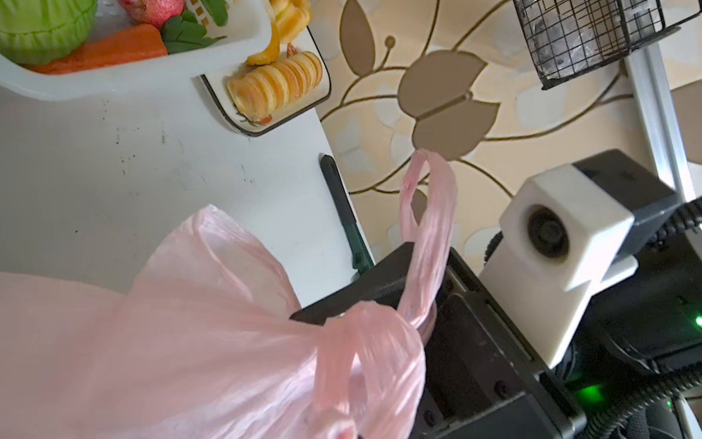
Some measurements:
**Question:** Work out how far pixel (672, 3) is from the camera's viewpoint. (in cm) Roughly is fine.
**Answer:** 45

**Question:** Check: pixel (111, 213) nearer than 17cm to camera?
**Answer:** no

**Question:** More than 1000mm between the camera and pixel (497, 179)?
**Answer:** no

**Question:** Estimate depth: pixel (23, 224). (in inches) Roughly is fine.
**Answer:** 11

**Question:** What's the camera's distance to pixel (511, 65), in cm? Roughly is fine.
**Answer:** 55

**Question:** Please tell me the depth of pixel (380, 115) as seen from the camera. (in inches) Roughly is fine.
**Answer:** 26

